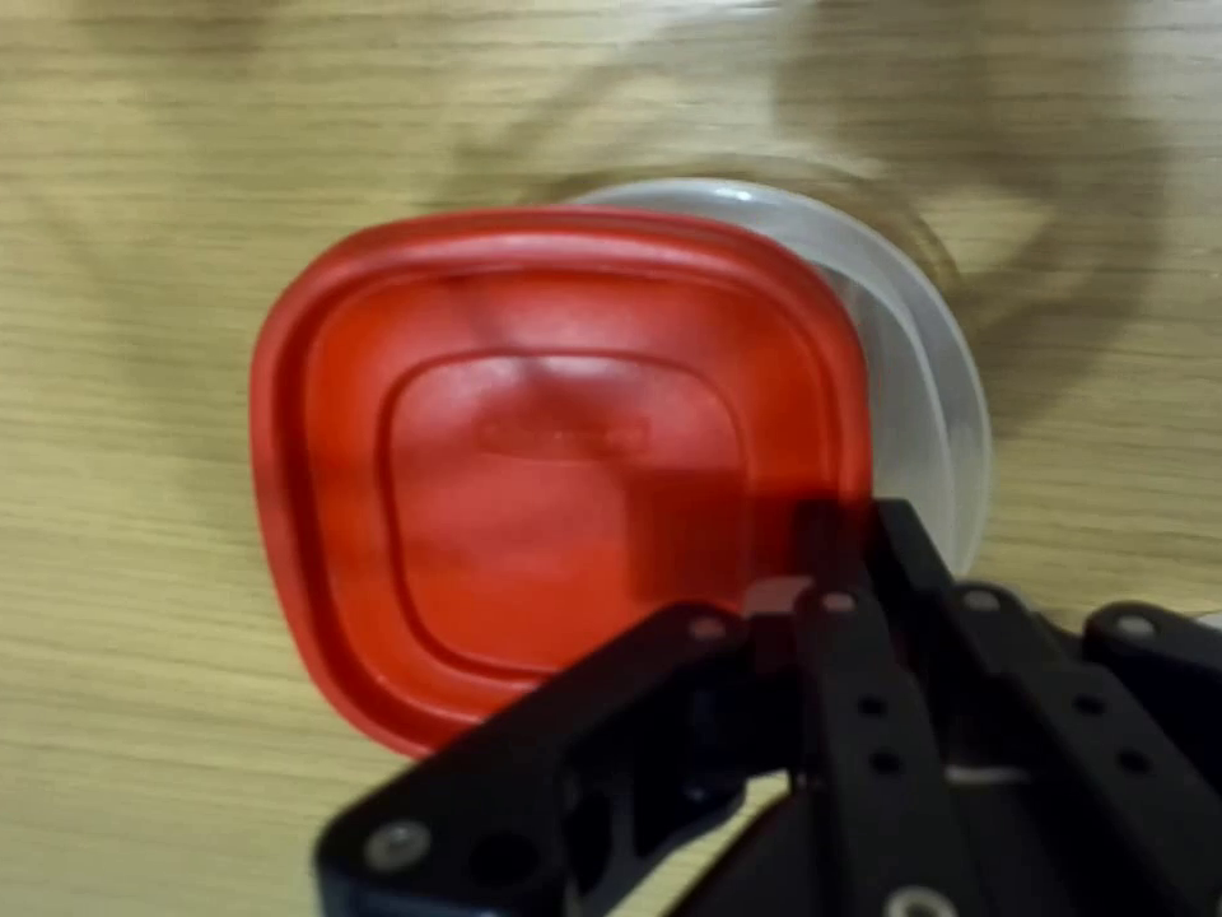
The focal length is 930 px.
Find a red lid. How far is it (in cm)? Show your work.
Position in the image: (558, 380)
Edges: (267, 551), (827, 289)
Size in the image = √((827 - 267)² + (551 - 289)²) = 618 px
Physical size ≈ 11.7 cm
Distance = focal length · physical size / size in the image = 930 · 11.7 / 618 = 17.6 cm
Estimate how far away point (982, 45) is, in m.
0.211
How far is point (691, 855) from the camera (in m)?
0.352
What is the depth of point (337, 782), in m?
0.373
